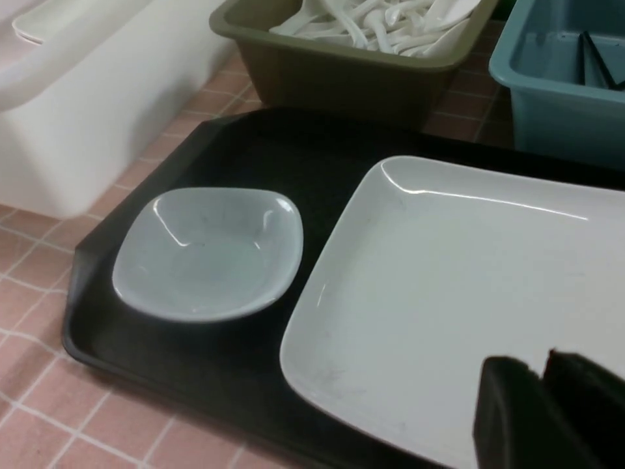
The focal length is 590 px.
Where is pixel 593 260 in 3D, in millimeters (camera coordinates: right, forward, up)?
(195, 411, -18)

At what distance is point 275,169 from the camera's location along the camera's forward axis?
1.658 feet

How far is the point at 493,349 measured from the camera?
36.8 cm

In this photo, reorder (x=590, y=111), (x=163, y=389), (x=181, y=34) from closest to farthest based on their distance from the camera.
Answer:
(x=163, y=389), (x=590, y=111), (x=181, y=34)

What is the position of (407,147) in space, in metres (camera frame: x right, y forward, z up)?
(0.082, 0.509, 0.075)

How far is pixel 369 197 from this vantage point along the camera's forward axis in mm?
462

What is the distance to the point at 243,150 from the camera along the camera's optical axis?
52.4 cm

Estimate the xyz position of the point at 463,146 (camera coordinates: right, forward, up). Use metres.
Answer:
(0.128, 0.499, 0.074)

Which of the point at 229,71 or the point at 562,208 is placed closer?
the point at 562,208

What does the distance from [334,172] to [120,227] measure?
17.8 cm

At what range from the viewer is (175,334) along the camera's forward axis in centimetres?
39.1

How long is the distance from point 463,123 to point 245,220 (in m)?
0.229

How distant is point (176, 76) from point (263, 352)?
306mm

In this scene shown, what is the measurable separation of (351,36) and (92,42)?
0.239 m

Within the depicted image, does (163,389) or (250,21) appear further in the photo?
(250,21)

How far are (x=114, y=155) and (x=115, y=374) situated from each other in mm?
213

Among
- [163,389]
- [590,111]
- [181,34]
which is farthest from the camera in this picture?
[181,34]

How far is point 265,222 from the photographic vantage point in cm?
45.2

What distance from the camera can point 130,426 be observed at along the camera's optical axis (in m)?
0.350

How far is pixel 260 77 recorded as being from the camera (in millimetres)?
542

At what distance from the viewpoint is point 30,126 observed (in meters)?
0.406

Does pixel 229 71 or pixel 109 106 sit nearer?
pixel 109 106

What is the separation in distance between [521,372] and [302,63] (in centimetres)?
44.1
